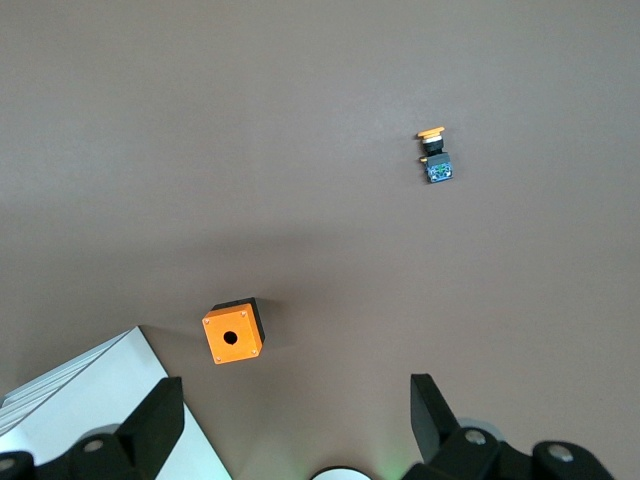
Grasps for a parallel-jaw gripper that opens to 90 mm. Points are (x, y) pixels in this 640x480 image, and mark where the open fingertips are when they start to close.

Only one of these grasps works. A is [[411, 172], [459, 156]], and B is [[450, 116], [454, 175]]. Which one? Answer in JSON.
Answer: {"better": "A", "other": "slips"}

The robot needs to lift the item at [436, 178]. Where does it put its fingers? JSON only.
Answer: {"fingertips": [[415, 160], [451, 151]]}

